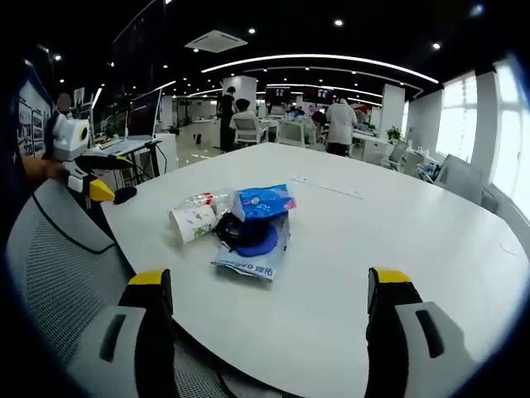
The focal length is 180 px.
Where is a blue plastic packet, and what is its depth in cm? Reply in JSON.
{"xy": [257, 203], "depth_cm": 35.6}
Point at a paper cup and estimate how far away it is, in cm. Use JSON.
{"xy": [192, 223], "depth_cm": 29.4}
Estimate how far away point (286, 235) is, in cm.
34.9
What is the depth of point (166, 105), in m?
4.635
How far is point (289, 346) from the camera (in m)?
0.160
